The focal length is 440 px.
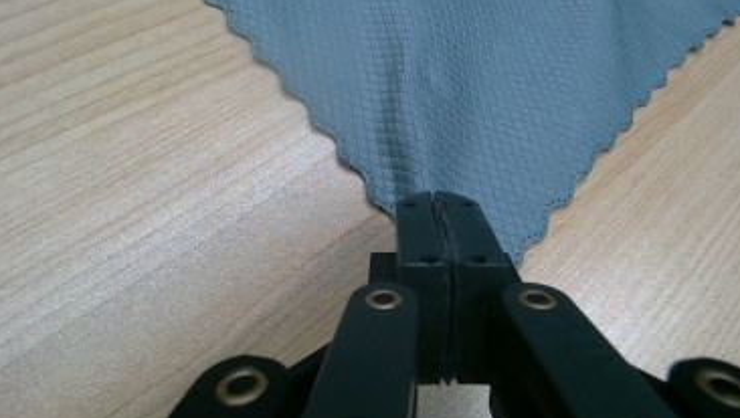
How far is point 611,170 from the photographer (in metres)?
0.132

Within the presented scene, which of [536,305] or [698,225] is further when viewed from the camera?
[698,225]

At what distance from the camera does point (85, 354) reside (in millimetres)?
95

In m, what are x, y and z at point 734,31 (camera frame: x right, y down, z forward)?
(0.147, -0.072, 0.168)

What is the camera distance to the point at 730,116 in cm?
14.9

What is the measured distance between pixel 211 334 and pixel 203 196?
3.4 cm

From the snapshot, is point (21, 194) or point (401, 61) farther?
point (401, 61)

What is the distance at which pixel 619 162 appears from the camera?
13.4 cm

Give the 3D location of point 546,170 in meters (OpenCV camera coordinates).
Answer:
(0.053, -0.011, 0.129)

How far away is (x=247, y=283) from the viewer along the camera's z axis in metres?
0.105

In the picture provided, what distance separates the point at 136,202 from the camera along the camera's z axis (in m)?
0.109

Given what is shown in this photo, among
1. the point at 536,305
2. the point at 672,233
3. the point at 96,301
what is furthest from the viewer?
the point at 672,233

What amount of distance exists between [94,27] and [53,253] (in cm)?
6.8

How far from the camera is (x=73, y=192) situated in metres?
0.108

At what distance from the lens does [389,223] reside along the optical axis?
11.6cm

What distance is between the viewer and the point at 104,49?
0.412 feet

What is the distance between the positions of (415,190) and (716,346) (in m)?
0.092

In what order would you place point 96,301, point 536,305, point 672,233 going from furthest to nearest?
1. point 672,233
2. point 96,301
3. point 536,305

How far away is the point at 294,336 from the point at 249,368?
0.042 metres

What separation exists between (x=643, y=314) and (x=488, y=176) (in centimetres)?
5.6

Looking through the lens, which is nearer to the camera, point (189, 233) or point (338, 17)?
point (189, 233)

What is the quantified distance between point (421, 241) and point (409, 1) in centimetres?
10.4

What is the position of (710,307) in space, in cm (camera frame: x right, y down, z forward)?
(9.6, 2.8, 11.8)
